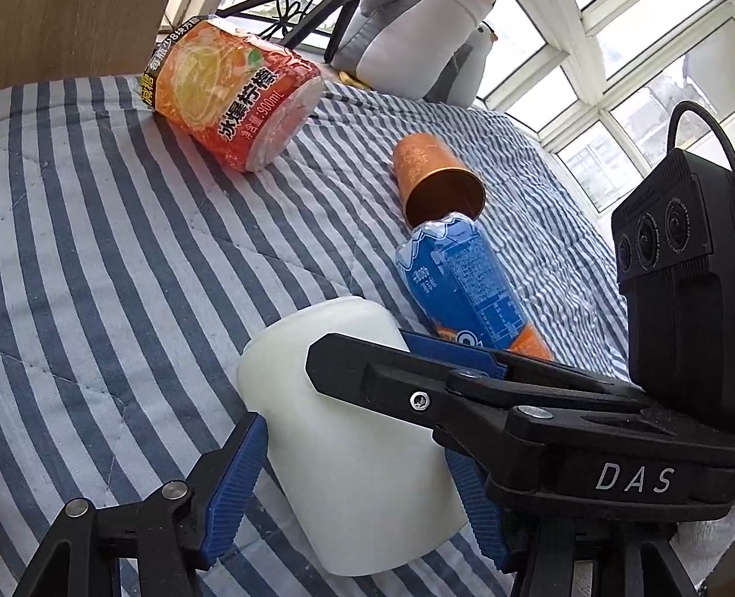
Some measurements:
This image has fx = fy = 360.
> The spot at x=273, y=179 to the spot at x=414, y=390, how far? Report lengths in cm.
19.8 centimeters
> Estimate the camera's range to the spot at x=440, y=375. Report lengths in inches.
3.8 inches
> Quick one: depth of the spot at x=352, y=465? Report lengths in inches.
4.5 inches
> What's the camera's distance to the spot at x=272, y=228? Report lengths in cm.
21.6 centimeters
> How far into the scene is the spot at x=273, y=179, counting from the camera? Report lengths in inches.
9.4 inches
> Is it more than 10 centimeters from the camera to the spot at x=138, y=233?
yep
